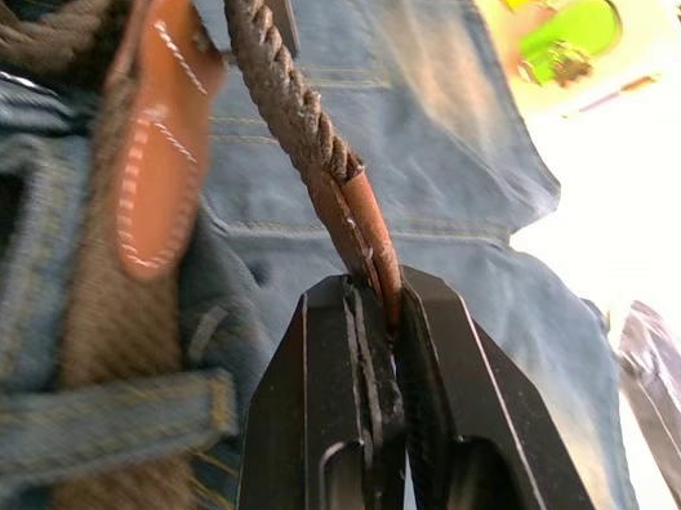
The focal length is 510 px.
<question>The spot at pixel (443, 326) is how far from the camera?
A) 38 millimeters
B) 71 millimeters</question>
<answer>B) 71 millimeters</answer>
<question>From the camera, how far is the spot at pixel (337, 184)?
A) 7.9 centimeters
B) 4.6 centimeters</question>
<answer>A) 7.9 centimeters</answer>
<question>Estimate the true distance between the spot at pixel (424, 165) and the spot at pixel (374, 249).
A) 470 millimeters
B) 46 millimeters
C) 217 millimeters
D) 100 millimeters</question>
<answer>C) 217 millimeters</answer>
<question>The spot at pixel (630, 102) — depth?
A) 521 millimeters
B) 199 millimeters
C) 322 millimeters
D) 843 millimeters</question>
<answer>A) 521 millimeters</answer>
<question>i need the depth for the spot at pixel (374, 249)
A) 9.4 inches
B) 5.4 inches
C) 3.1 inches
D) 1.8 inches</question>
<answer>C) 3.1 inches</answer>
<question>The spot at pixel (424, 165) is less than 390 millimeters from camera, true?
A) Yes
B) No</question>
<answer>A) Yes</answer>
